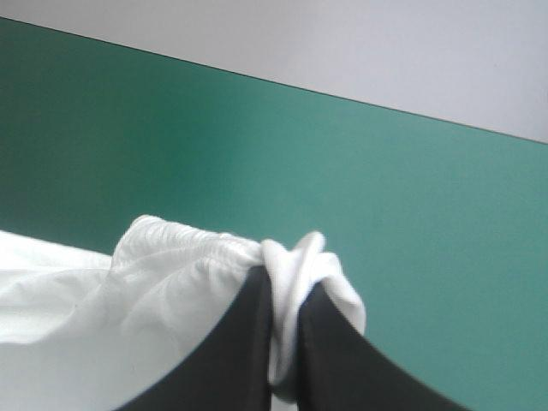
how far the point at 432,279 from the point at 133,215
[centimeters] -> The actual distance between the point at 432,279 and the point at 133,215 is close to 34.6 cm.
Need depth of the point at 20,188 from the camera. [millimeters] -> Measured from the camera, the point at 20,188 is 499 mm away.
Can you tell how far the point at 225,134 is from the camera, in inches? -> Seen from the camera, the point at 225,134 lies at a depth of 21.7 in.
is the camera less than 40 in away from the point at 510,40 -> Yep
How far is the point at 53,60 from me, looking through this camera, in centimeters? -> In camera coordinates, the point at 53,60 has a depth of 59.7 cm.
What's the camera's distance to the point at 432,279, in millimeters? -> From the viewpoint of this photo, the point at 432,279 is 471 mm away.
